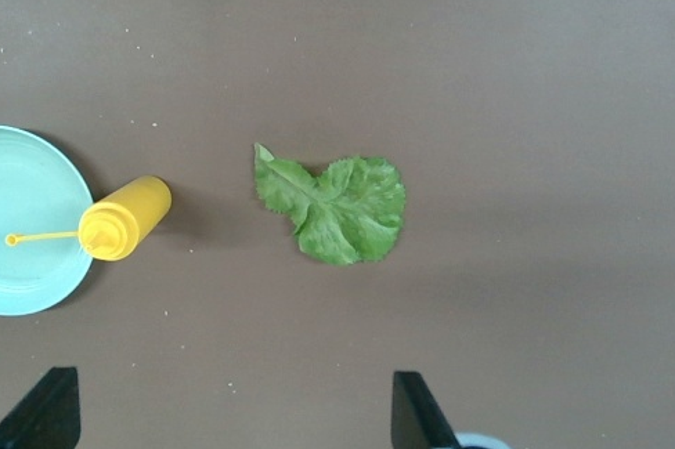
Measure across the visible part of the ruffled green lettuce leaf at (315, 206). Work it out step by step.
Actual span ≈ 14.7 cm
Endpoints: (260, 200), (403, 216)
Span in the image = √((403 − 260)² + (216 − 200)²) = 144 px
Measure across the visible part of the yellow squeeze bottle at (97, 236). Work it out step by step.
Actual span ≈ 4.1 cm
Endpoints: (86, 210), (108, 259)
Span in the image = √((108 − 86)² + (259 − 210)²) = 54 px
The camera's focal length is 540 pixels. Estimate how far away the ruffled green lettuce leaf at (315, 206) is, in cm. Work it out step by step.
Distance = focal length × actual span / span in the image = 540 × 14.7 / 144 = 55.1 cm
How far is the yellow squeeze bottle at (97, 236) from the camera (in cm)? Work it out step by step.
Distance = focal length × actual span / span in the image = 540 × 4.1 / 54 = 41.0 cm
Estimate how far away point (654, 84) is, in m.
0.522
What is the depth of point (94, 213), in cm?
40.6
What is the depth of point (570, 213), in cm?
54.7
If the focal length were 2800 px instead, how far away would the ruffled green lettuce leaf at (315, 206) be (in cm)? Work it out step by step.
Distance = focal length × actual span / span in the image = 2800 × 14.7 / 144 = 285.8 cm
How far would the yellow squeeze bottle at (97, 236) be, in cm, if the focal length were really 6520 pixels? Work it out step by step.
Distance = focal length × actual span / span in the image = 6520 × 4.1 / 54 = 495.0 cm
